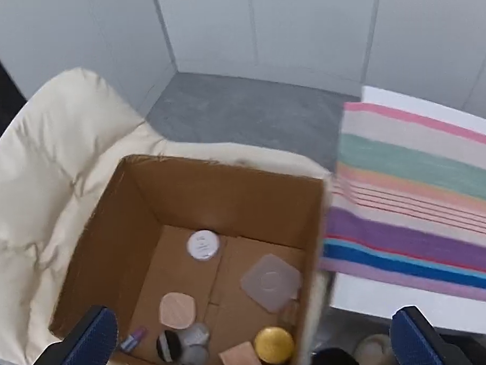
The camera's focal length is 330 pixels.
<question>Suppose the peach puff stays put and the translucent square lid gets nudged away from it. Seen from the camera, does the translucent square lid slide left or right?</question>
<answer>right</answer>
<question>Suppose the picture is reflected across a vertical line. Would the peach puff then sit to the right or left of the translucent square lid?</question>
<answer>right</answer>
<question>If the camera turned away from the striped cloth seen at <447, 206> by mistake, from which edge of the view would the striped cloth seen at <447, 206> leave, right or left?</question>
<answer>right</answer>
